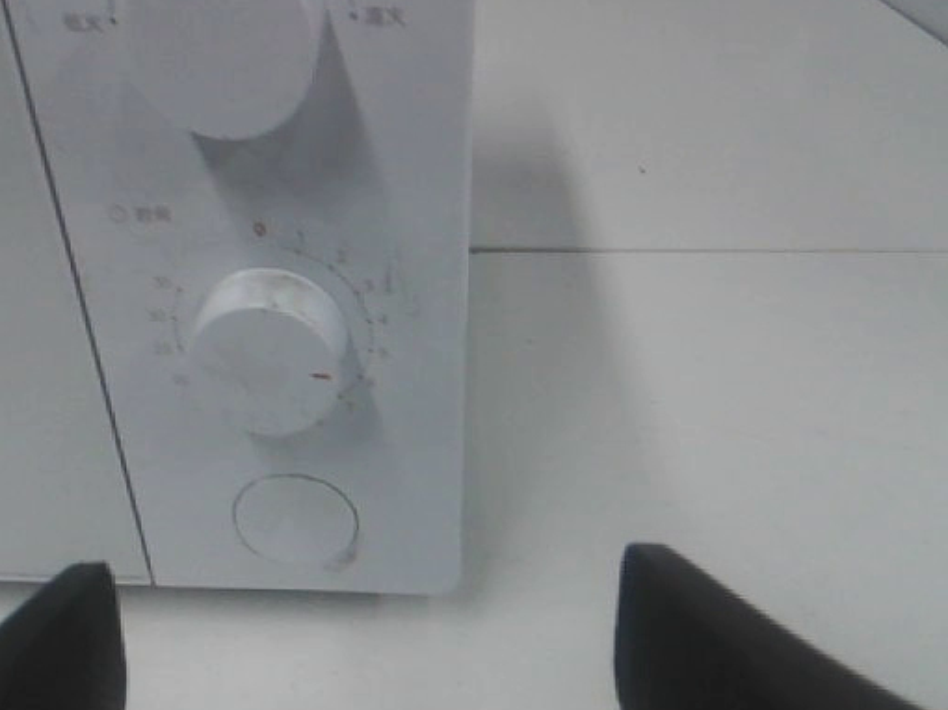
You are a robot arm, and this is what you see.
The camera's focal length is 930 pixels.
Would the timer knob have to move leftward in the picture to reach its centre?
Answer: no
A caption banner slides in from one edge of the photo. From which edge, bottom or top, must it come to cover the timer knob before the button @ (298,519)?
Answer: top
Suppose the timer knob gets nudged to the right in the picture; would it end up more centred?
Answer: yes
